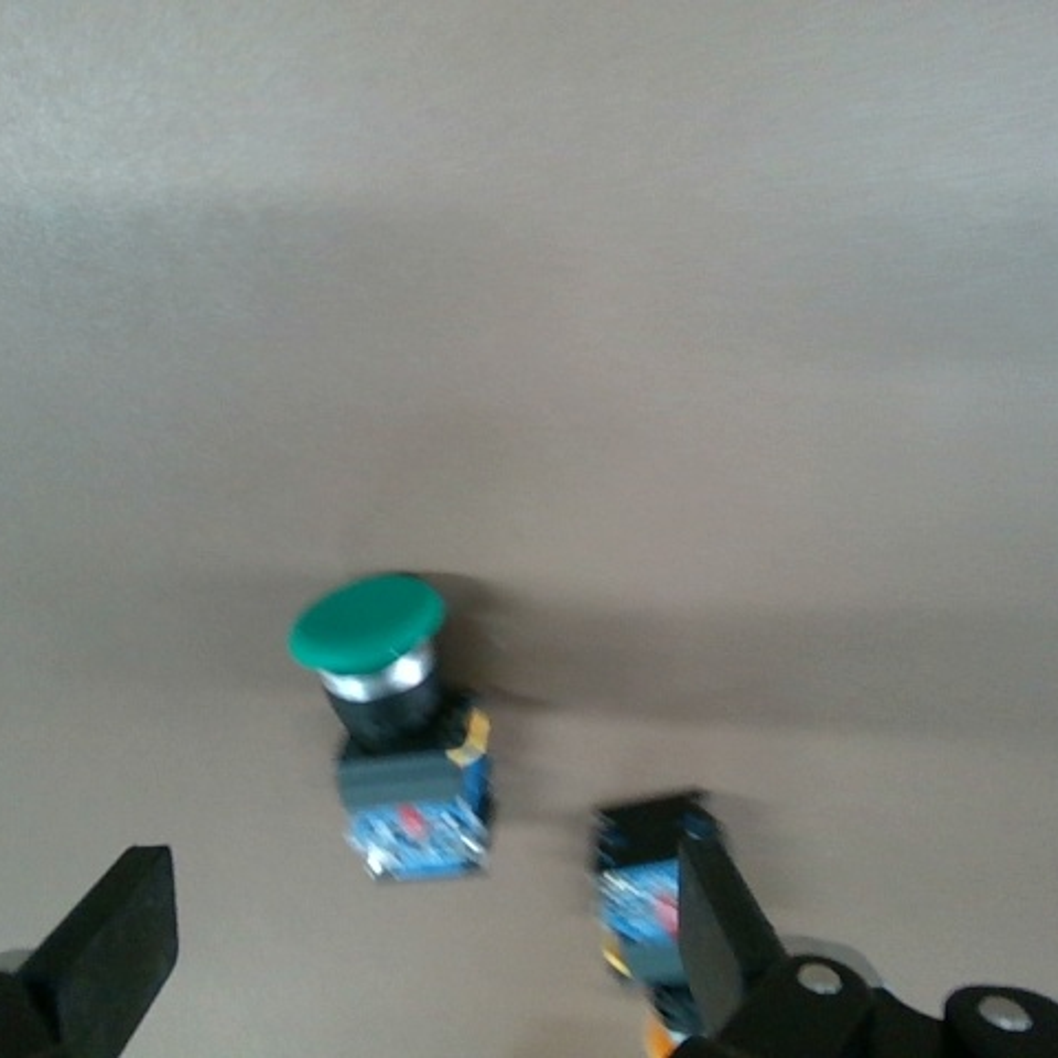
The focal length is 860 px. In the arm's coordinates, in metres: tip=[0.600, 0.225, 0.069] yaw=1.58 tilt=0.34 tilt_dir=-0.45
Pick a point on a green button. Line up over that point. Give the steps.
Green button: at (362, 627)
Going straight down, the gripper lands at: (489, 662)
Offset right in the picture ≈ -0.029 m
Offset up in the picture ≈ 0.020 m
Picture right, in the arm's axes = (cos(yaw), sin(yaw)) = (cos(1.58), sin(1.58)) = (-0.009, 1.000)
Picture up, in the arm's axes = (-sin(yaw), cos(yaw)) = (-1.000, -0.009)
Move = offset right × picture right + offset up × picture up = -0.029 × (-0.009, 1.000) + 0.020 × (-1.000, -0.009) = (-0.020, -0.029) m
Target = tip + move = (0.600, 0.225) + (-0.020, -0.029) = (0.580, 0.196) m
Distance to move = √((-0.020)² + (-0.029)²) = 0.035 m
Lined up already (within 0.02 m)? 0.035 ≥ 0.02, so no
